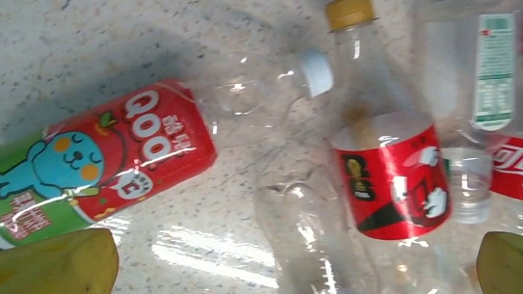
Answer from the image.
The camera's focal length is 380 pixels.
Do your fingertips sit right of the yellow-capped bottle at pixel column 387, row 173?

no

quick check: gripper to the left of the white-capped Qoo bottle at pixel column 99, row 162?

no

